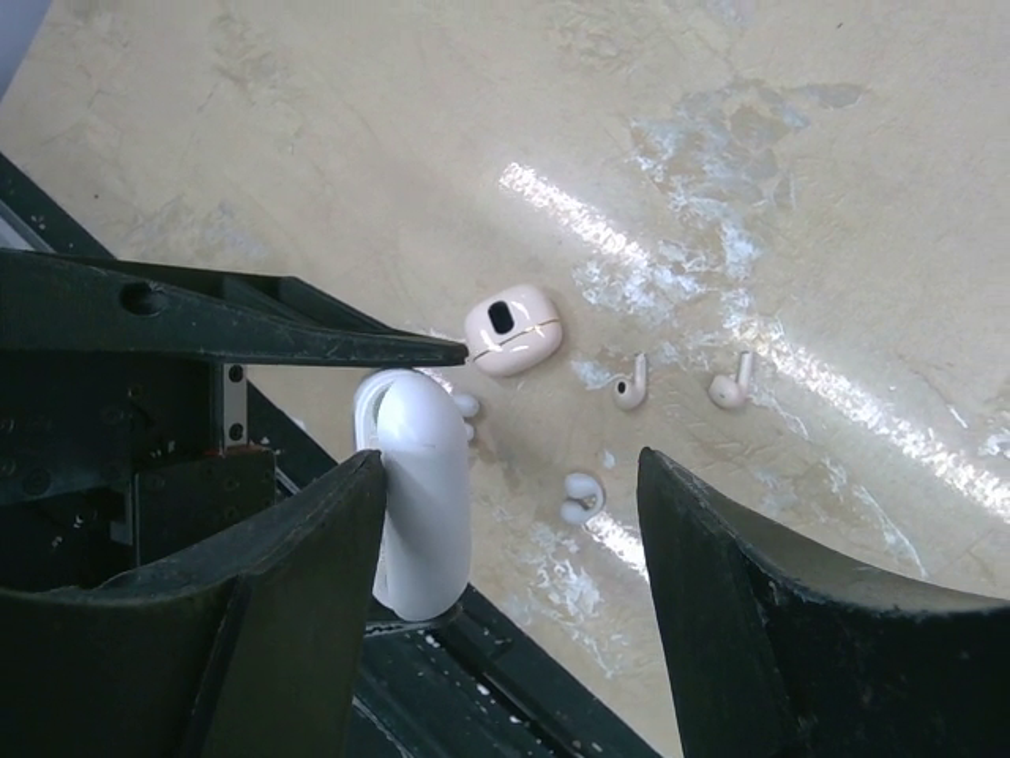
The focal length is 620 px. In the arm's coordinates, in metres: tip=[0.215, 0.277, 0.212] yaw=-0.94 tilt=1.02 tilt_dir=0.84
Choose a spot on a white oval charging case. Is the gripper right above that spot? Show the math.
White oval charging case: at (407, 419)
Going straight down, the gripper lands at: (631, 461)
Offset right in the image ≈ -0.024 m
Offset up in the image ≈ 0.011 m
Image right, in the arm's axes = (cos(yaw), sin(yaw)) = (cos(-0.94), sin(-0.94)) = (0.590, -0.808)
Image up, in the arm's axes = (-sin(yaw), cos(yaw)) = (0.808, 0.590)
Move = offset right × image right + offset up × image up = -0.024 × (0.590, -0.808) + 0.011 × (0.808, 0.590) = (-0.005, 0.026) m
Goal = tip + move = (0.215, 0.277) + (-0.005, 0.026) = (0.210, 0.303) m
Distance to move = √((-0.005)² + 0.026²) = 0.026 m
Lined up (within 0.02 m)? 0.026 ≥ 0.02, so no
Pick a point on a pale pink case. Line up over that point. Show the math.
Pale pink case: at (513, 330)
Going straight down, the gripper lands at: (631, 461)
Offset right in the image ≈ -0.058 m
Offset up in the image ≈ 0.070 m
Image right, in the arm's axes = (cos(yaw), sin(yaw)) = (cos(-0.94), sin(-0.94)) = (0.590, -0.808)
Image up, in the arm's axes = (-sin(yaw), cos(yaw)) = (0.808, 0.590)
Move = offset right × image right + offset up × image up = -0.058 × (0.590, -0.808) + 0.070 × (0.808, 0.590) = (0.022, 0.088) m
Goal = tip + move = (0.215, 0.277) + (0.022, 0.088) = (0.237, 0.365) m
Distance to move = √(0.022² + 0.088²) = 0.091 m
Already lined up (within 0.02 m)? 0.091 ≥ 0.02, so no
